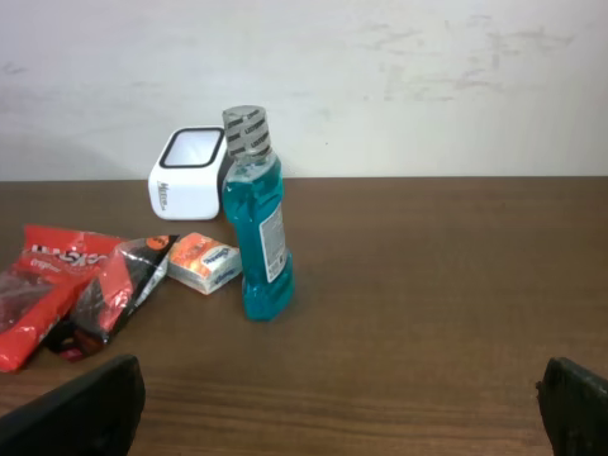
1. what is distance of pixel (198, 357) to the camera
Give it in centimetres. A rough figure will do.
34 centimetres.
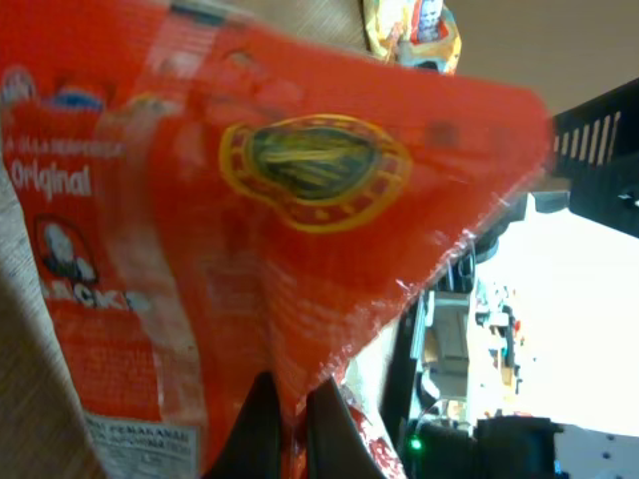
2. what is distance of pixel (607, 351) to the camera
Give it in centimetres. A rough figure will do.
271 centimetres.
